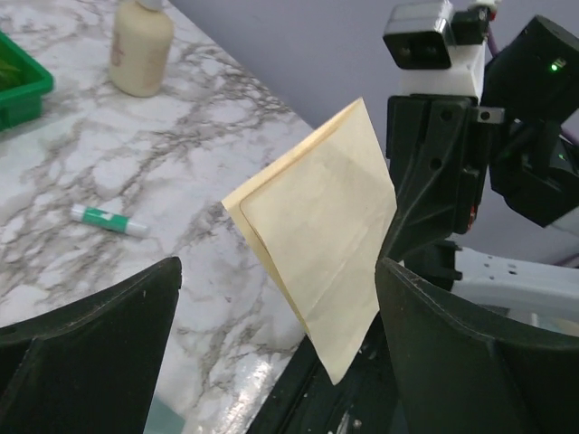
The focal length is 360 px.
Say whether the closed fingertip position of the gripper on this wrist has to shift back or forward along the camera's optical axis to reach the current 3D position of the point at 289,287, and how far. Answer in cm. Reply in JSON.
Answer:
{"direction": "forward", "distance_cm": 2.7}

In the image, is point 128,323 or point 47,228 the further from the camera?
point 47,228

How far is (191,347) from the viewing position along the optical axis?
0.40 m

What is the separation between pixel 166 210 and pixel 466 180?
0.37 meters

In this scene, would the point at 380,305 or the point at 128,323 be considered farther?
the point at 380,305

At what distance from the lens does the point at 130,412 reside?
103mm

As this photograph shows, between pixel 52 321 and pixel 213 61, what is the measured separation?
0.71 meters

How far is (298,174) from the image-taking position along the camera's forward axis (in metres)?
0.17

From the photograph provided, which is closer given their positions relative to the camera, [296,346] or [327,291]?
[327,291]

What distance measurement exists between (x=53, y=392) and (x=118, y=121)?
51.8cm

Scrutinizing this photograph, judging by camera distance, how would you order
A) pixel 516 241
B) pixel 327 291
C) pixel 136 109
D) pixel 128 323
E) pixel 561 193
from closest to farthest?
1. pixel 128 323
2. pixel 327 291
3. pixel 561 193
4. pixel 136 109
5. pixel 516 241

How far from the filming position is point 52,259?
37.5 cm

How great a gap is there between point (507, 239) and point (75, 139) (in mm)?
785

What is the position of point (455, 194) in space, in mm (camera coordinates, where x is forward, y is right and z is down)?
(257, 119, -19)

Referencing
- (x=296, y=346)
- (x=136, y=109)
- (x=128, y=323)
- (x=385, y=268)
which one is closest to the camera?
(x=128, y=323)

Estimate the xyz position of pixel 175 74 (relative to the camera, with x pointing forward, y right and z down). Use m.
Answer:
(0.624, -0.206, -0.260)

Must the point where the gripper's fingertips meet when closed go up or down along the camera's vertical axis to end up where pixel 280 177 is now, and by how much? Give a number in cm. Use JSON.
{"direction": "up", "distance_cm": 3.9}

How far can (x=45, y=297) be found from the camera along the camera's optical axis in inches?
13.95

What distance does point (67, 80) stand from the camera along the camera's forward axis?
0.51 meters

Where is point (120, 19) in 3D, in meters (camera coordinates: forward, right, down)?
(0.466, -0.228, -0.269)

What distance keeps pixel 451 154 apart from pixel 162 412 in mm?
352

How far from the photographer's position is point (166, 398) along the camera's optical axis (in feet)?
1.18

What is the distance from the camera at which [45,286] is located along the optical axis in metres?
0.36

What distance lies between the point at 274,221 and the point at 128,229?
31.6cm

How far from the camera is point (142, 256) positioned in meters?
0.42

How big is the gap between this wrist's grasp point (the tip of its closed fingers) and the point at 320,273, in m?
0.05

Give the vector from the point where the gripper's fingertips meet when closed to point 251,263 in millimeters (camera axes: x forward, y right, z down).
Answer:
(343, -49, 40)
